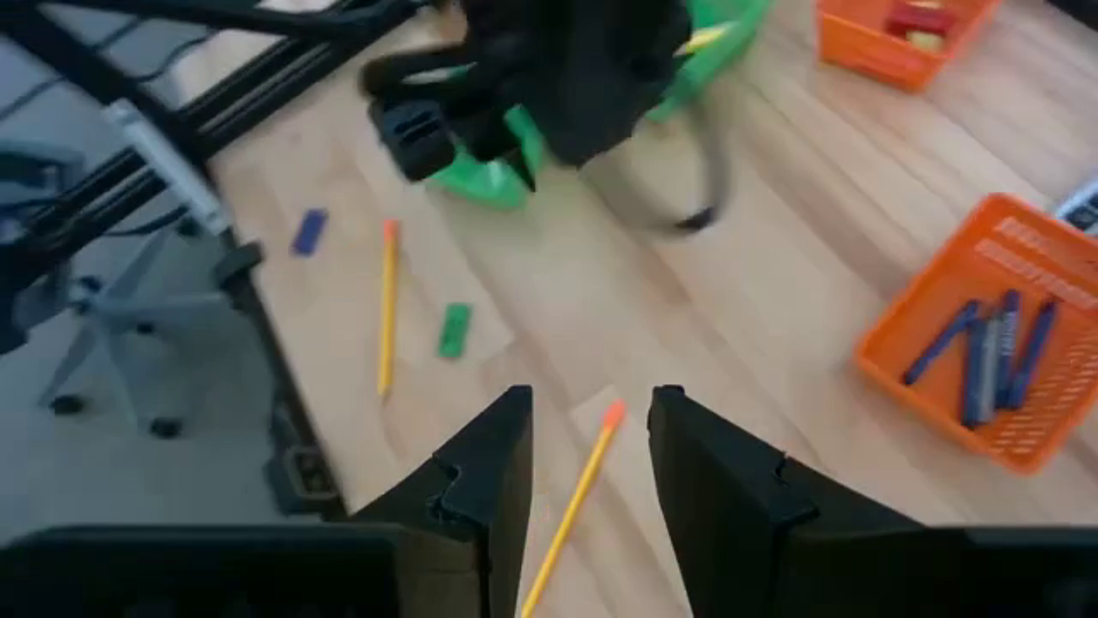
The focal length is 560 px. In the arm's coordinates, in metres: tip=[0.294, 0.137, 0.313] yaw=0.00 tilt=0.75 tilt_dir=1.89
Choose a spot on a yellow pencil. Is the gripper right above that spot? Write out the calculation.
Yellow pencil: pixel (615, 412)
Where the gripper would land: (684, 485)
Offset right in the picture ≈ -0.049 m
Offset up in the picture ≈ 0.054 m
Picture right, in the arm's axes = (cos(yaw), sin(yaw)) = (cos(0.00), sin(0.00)) = (1.000, 0.000)
Picture up, in the arm's axes = (-sin(yaw), cos(yaw)) = (0.000, 1.000)
Move = offset right × picture right + offset up × picture up = -0.049 × (1.000, 0.000) + 0.054 × (0.000, 1.000) = (-0.049, 0.054) m
Target = tip + move = (0.294, 0.137) + (-0.049, 0.054) = (0.245, 0.191) m
Length of the move = √((-0.049)² + 0.054²) = 0.073 m
Lined up (within 0.02 m)? 0.073 ≥ 0.02, so no
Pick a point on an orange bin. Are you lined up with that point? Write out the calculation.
Orange bin: pixel (1016, 249)
Where the gripper would land: (684, 485)
Offset right in the picture ≈ 0.237 m
Offset up in the picture ≈ 0.153 m
Picture right, in the arm's axes = (cos(yaw), sin(yaw)) = (cos(0.00), sin(0.00)) = (1.000, 0.000)
Picture up, in the arm's axes = (-sin(yaw), cos(yaw)) = (0.000, 1.000)
Move = offset right × picture right + offset up × picture up = 0.237 × (1.000, 0.000) + 0.153 × (0.000, 1.000) = (0.237, 0.153) m
Target = tip + move = (0.294, 0.137) + (0.237, 0.153) = (0.531, 0.290) m
Length of the move = √(0.237² + 0.153²) = 0.282 m
Lined up (within 0.02 m)? 0.282 ≥ 0.02, so no
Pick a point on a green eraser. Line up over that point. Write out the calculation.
Green eraser: pixel (458, 311)
Where the gripper would land: (684, 485)
Offset right in the picture ≈ -0.185 m
Offset up in the picture ≈ 0.148 m
Picture right, in the arm's axes = (cos(yaw), sin(yaw)) = (cos(0.00), sin(0.00)) = (1.000, 0.000)
Picture up, in the arm's axes = (-sin(yaw), cos(yaw)) = (0.000, 1.000)
Move = offset right × picture right + offset up × picture up = -0.185 × (1.000, 0.000) + 0.148 × (0.000, 1.000) = (-0.185, 0.148) m
Target = tip + move = (0.294, 0.137) + (-0.185, 0.148) = (0.109, 0.285) m
Length of the move = √((-0.185)² + 0.148²) = 0.237 m
Lined up already (within 0.02 m)? 0.237 ≥ 0.02, so no
